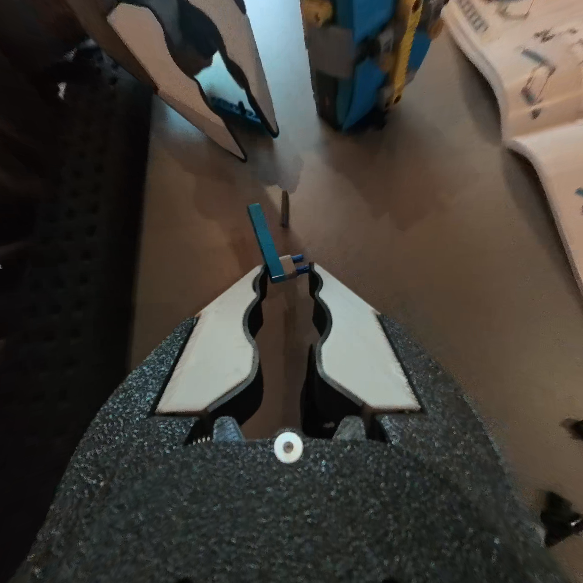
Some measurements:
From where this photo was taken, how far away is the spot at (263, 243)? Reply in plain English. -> The spot at (263, 243) is at a depth of 15.2 cm.
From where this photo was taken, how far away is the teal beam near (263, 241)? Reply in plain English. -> The teal beam near (263, 241) is at a depth of 15.2 cm.
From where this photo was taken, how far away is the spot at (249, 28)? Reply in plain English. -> The spot at (249, 28) is at a depth of 15.4 cm.
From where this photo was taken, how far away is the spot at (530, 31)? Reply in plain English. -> The spot at (530, 31) is at a depth of 17.6 cm.
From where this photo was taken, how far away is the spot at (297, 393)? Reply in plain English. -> The spot at (297, 393) is at a depth of 16.1 cm.
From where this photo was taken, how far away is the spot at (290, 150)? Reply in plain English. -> The spot at (290, 150) is at a depth of 21.1 cm.
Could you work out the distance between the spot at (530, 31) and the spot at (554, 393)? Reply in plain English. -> The distance of the spot at (530, 31) from the spot at (554, 393) is about 24.8 cm.
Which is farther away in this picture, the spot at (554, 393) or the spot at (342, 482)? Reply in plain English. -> As for the spot at (554, 393) and the spot at (342, 482), the farther away is the spot at (554, 393).
